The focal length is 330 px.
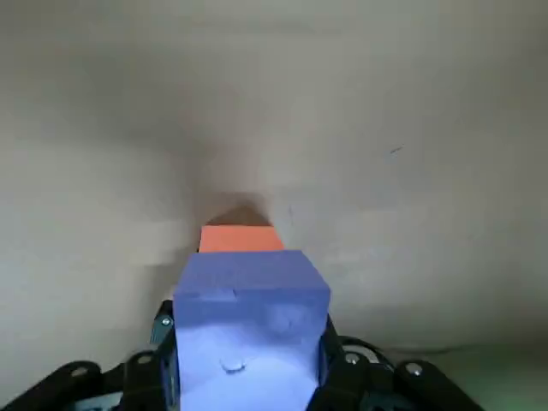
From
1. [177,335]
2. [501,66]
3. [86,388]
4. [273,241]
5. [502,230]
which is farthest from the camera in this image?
[502,230]

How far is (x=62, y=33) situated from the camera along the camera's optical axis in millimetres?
230

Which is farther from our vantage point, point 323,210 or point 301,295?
point 323,210

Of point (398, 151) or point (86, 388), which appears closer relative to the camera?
point (86, 388)

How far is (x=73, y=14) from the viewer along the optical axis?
228 millimetres

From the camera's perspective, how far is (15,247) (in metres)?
0.255

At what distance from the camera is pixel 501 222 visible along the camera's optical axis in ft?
1.029

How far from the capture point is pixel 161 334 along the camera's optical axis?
0.570 feet

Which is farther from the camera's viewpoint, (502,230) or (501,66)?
(502,230)

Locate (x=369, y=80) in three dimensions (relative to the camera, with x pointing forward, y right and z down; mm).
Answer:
(268, 76, -103)

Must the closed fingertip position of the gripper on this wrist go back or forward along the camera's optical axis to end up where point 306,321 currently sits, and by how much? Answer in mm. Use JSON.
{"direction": "back", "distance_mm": 32}

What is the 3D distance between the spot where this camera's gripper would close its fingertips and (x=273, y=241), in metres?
0.075

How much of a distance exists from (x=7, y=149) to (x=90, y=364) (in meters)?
0.212

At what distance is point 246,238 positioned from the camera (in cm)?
22.7

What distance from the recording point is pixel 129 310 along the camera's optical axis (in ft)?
0.916

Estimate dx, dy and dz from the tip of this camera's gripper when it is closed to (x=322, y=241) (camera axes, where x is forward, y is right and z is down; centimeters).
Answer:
(13.6, 5.0, -2.5)

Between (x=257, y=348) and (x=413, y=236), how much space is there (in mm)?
226

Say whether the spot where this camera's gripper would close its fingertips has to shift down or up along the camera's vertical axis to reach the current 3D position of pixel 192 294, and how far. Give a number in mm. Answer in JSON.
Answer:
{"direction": "up", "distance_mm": 24}

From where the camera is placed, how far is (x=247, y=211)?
0.906 ft

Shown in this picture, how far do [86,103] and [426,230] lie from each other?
30.2 cm

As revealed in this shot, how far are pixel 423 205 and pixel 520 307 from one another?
0.532ft

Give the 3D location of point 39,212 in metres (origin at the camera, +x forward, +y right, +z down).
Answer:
(0.253, -0.181, 0.004)

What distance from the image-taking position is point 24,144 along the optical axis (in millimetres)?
241

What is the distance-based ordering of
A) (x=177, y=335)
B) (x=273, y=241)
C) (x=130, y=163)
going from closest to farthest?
(x=177, y=335) → (x=273, y=241) → (x=130, y=163)

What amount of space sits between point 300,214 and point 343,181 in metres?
0.046

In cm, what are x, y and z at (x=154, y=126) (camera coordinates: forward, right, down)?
(25.2, -9.2, -6.2)

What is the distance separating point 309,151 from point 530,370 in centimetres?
34.0
